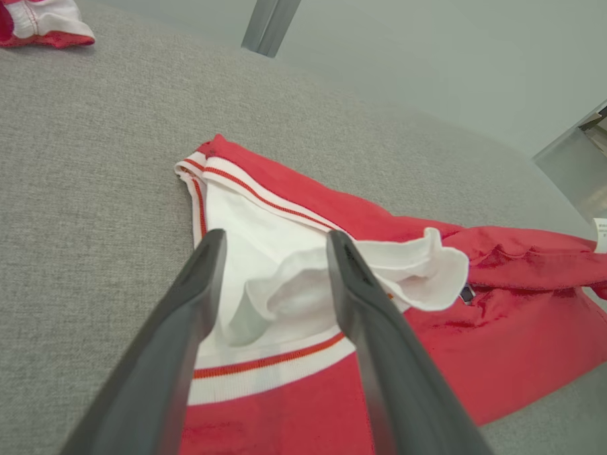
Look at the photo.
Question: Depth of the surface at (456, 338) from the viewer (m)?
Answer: 0.235

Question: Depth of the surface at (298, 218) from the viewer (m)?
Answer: 0.198

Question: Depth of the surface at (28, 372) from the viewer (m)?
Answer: 0.114

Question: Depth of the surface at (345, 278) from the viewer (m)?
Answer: 0.089

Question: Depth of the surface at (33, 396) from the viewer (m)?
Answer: 0.112

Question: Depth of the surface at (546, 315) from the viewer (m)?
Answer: 0.302

